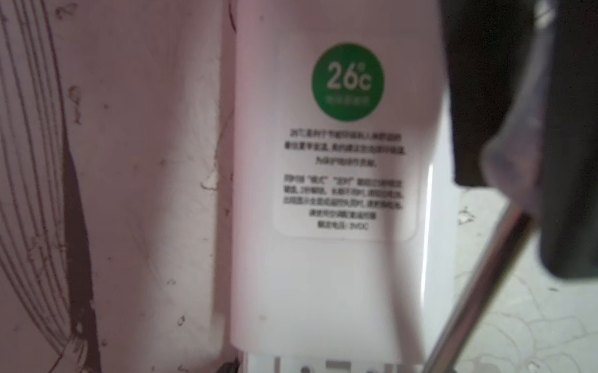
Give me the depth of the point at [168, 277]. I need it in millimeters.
100 millimeters
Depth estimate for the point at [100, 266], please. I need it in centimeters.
10.2 centimeters
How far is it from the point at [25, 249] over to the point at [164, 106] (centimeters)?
5.5 centimeters
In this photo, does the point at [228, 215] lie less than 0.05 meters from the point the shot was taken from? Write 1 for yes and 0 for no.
0
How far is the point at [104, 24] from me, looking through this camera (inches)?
3.9 inches
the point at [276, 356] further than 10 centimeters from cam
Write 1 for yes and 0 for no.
0
